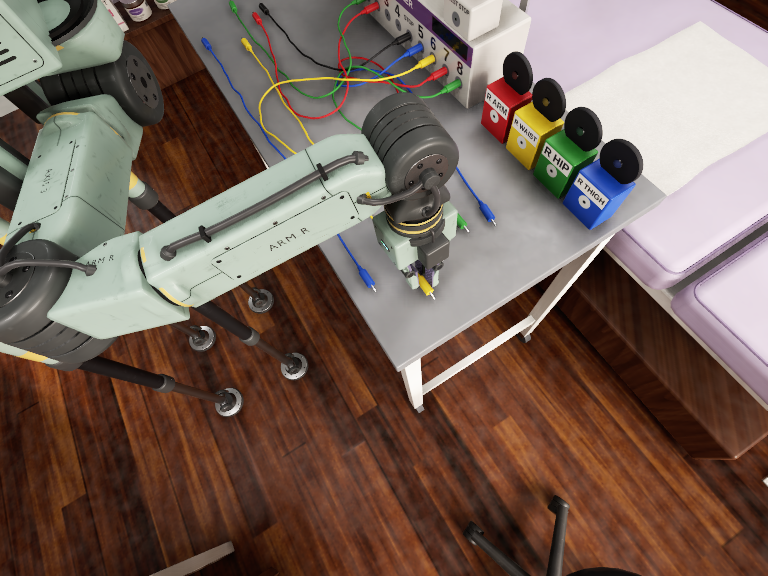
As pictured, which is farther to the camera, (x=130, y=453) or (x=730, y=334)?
(x=130, y=453)

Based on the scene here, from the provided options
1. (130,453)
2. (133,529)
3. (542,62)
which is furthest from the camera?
(130,453)

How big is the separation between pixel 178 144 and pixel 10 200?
1678mm

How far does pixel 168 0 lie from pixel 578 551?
104.58 inches

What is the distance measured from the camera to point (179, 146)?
1.89 m

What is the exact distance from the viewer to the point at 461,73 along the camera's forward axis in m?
0.67

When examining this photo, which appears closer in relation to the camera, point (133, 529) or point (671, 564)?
point (671, 564)

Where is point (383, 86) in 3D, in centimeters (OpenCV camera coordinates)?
(-0.1, -39.2, 76.4)

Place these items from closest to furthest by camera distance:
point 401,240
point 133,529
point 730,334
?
1. point 401,240
2. point 730,334
3. point 133,529

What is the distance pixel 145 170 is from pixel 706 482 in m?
2.45

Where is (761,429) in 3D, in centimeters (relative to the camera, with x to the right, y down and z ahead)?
(97.3, 36.5, 101.3)

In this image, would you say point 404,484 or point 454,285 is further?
point 404,484

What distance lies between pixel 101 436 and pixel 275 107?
1317 mm

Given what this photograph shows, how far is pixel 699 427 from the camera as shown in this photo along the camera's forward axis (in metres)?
1.05

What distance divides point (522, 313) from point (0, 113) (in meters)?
2.85

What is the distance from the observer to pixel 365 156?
1.051 ft

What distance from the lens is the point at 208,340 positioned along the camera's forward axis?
4.773 feet

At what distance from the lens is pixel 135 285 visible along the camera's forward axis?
12.36 inches

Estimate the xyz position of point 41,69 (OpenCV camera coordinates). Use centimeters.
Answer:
(-37.1, -23.6, 42.5)

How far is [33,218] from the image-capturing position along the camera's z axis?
38.9 centimetres

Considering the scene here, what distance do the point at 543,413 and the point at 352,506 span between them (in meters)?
0.67

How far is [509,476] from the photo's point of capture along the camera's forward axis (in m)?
1.20

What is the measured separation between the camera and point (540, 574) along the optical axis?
1.10m
